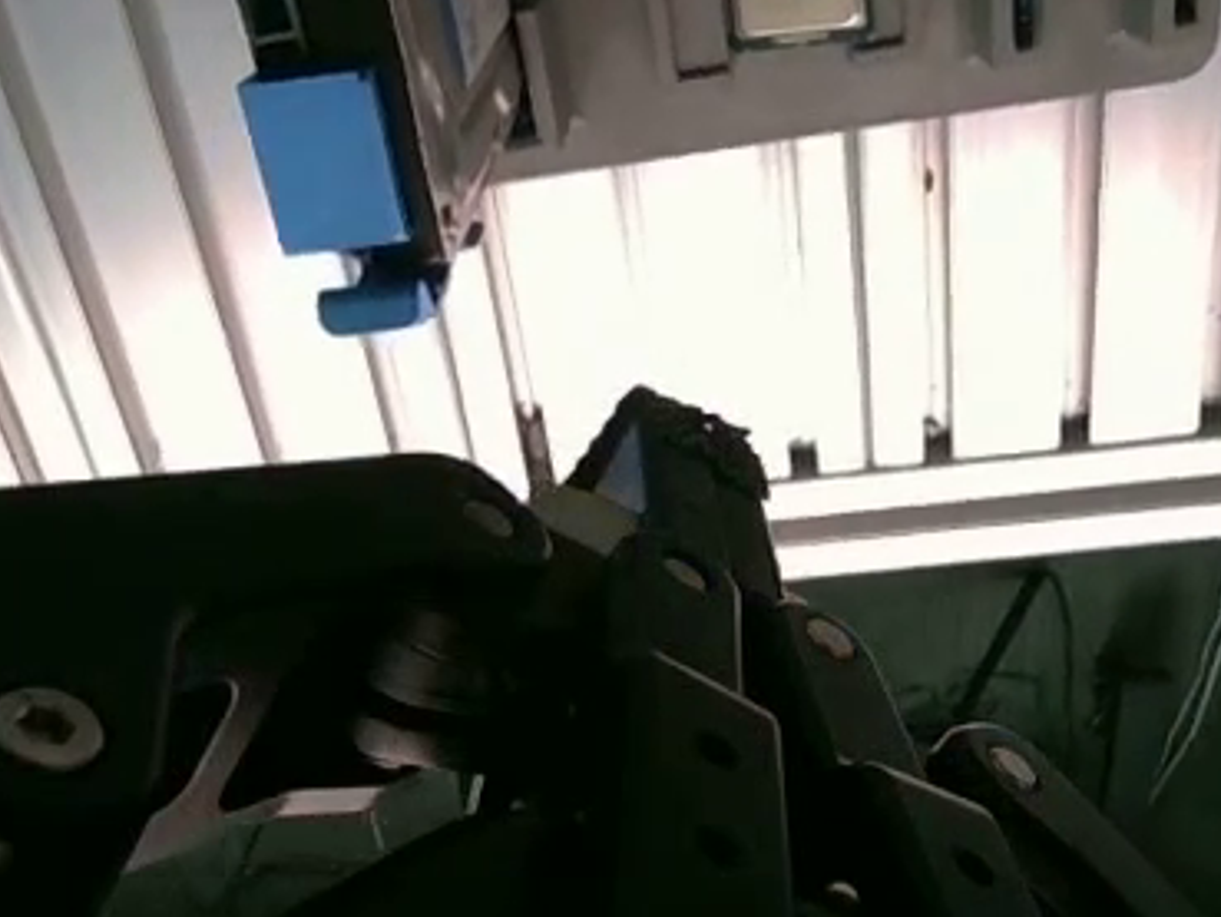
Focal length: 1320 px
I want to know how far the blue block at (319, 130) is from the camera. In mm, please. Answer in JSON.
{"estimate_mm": 193}

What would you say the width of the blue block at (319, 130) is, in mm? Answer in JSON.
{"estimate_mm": 20}

